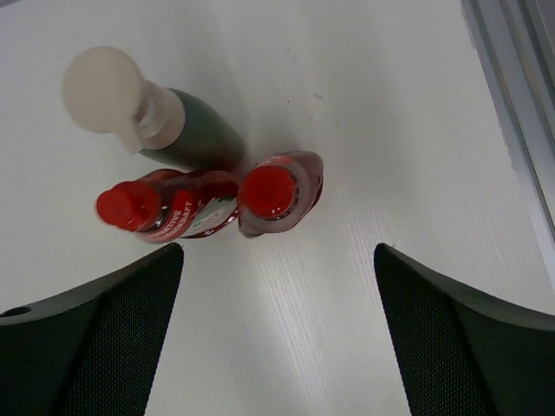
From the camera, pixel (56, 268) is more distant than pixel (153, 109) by 0.201 meters.
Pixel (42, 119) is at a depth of 0.408 meters.
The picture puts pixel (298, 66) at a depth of 0.384 meters.
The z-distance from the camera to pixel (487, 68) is 0.371 meters.
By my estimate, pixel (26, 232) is 0.410 meters from the camera.
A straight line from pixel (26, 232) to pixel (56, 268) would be 0.058 meters long.
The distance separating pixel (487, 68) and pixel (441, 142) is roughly 0.097 meters.
